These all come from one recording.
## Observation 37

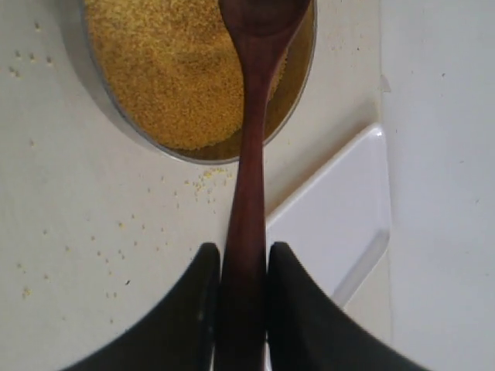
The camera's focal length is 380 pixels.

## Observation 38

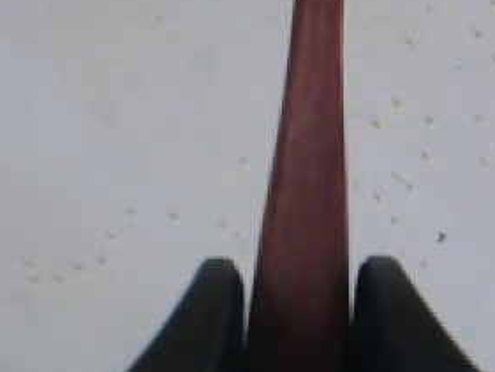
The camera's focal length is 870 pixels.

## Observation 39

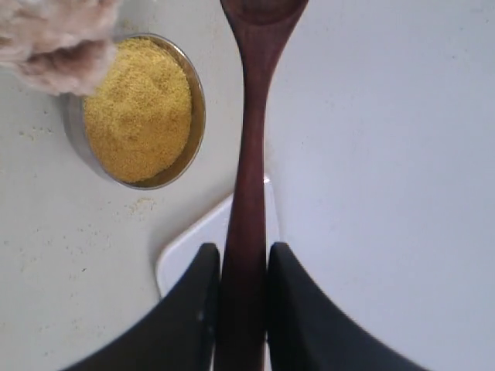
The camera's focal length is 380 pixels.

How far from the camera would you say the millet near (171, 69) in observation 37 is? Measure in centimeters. 18.5 centimeters
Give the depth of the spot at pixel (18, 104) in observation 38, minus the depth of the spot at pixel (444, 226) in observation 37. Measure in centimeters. -22.0 centimeters
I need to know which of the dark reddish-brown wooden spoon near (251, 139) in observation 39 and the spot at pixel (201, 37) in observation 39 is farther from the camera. the spot at pixel (201, 37) in observation 39
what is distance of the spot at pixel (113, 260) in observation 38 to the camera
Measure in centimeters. 26.5 centimeters
